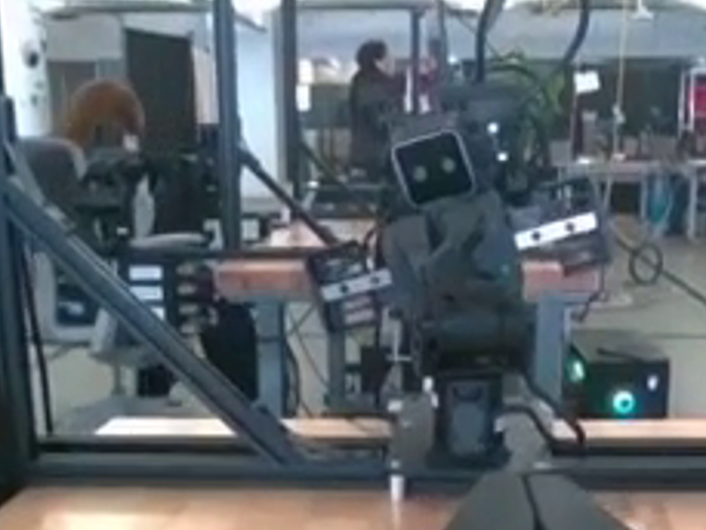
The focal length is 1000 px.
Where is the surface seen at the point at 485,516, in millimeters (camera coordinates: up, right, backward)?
(-23, 12, -88)

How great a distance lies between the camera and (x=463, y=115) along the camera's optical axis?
0.640m

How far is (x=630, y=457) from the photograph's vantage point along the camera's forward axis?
2.436ft

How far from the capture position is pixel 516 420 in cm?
77.7

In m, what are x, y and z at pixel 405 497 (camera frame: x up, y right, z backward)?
(-0.173, 0.040, -0.727)

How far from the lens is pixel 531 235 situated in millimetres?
659

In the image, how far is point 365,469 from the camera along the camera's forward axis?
0.749m

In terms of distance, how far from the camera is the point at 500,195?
64.1 centimetres

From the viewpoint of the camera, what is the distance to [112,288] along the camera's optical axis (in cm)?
77.2

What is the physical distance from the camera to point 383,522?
683mm

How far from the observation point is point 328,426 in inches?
34.95

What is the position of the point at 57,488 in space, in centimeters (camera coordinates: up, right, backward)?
(-17.3, -22.6, -77.3)
